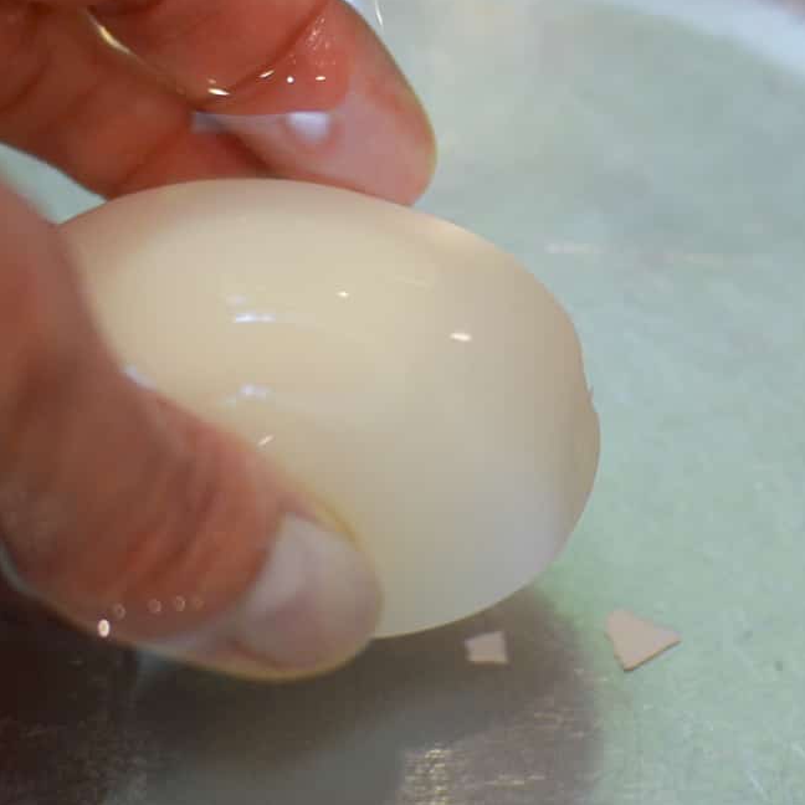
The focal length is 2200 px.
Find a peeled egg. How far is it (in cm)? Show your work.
Location: (363, 372)
Edges: (112, 201), (573, 523)
Span in pixels = √((573 − 112)² + (523 − 201)²) = 562 px
True span ≈ 5.2 cm
Distance from the camera = focal length × true span / span in pixels = 2200 × 5.2 / 562 = 20.4 cm
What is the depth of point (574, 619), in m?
0.237
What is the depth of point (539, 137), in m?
0.284
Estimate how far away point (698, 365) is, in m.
0.258
